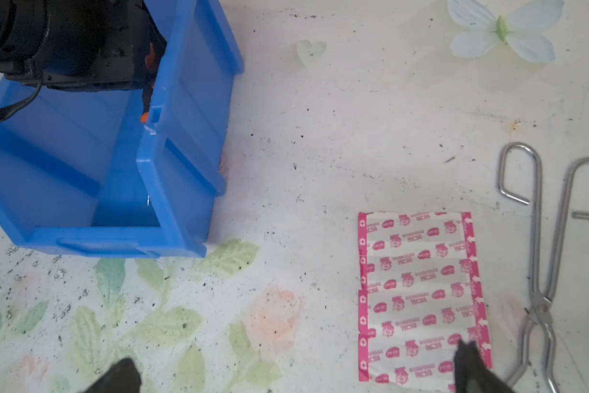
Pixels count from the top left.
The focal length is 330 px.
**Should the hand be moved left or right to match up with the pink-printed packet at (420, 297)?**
right

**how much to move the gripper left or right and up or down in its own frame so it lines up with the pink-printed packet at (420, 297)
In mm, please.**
right 92 millimetres, down 88 millimetres

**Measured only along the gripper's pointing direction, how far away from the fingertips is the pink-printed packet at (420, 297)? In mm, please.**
117 millimetres

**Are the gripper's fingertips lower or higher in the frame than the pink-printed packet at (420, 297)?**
lower

